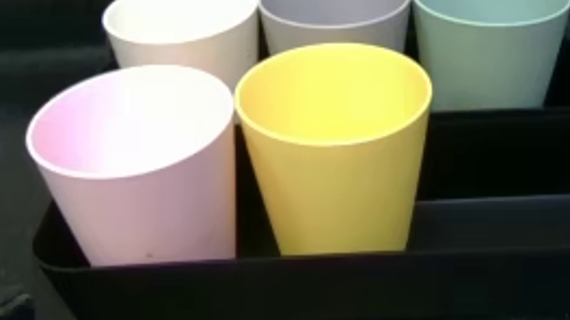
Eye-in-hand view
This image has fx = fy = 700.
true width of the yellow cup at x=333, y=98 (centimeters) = 6.5
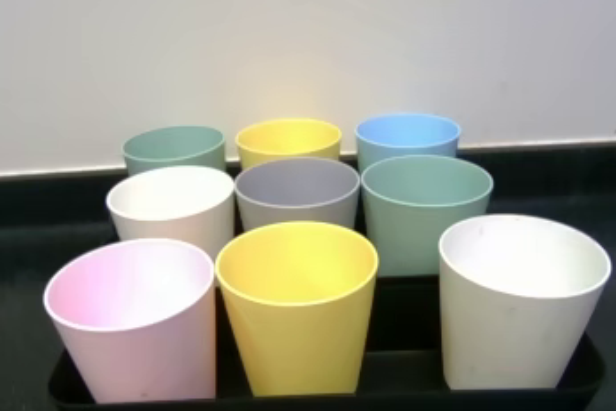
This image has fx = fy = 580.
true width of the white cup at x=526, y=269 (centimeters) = 6.6
